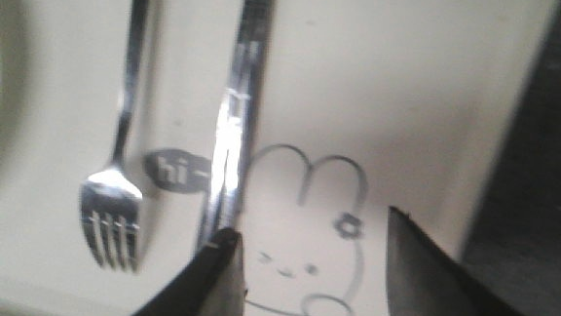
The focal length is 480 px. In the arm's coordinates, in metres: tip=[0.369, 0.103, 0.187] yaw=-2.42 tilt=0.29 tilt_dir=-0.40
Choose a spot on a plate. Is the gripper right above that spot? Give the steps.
Plate: pixel (414, 13)
Going straight down, the gripper lands at: (342, 193)
Offset right in the picture ≈ 0.028 m
Offset up in the picture ≈ 0.066 m
Picture right, in the arm's axes = (cos(yaw), sin(yaw)) = (cos(-2.42), sin(-2.42)) = (-0.751, -0.661)
Picture up, in the arm's axes = (-sin(yaw), cos(yaw)) = (0.661, -0.751)
Move = offset right × picture right + offset up × picture up = 0.028 × (-0.751, -0.661) + 0.066 × (0.661, -0.751) = (0.023, -0.068) m
Target = tip + move = (0.369, 0.103) + (0.023, -0.068) = (0.392, 0.035) m
Distance to move = √(0.023² + (-0.068)²) = 0.072 m
Lined up (within 0.02 m)? 0.072 ≥ 0.02, so no
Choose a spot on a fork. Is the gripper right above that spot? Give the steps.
Fork: pixel (111, 199)
Going straight down, the gripper lands at: (342, 193)
Offset right in the picture ≈ -0.086 m
Offset up in the picture ≈ 0.001 m
Picture right, in the arm's axes = (cos(yaw), sin(yaw)) = (cos(-2.42), sin(-2.42)) = (-0.751, -0.661)
Picture up, in the arm's axes = (-sin(yaw), cos(yaw)) = (0.661, -0.751)
Move = offset right × picture right + offset up × picture up = -0.086 × (-0.751, -0.661) + 0.001 × (0.661, -0.751) = (0.065, 0.056) m
Target = tip + move = (0.369, 0.103) + (0.065, 0.056) = (0.434, 0.159) m
Distance to move = √(0.065² + 0.056²) = 0.086 m
Lined up (within 0.02 m)? 0.086 ≥ 0.02, so no
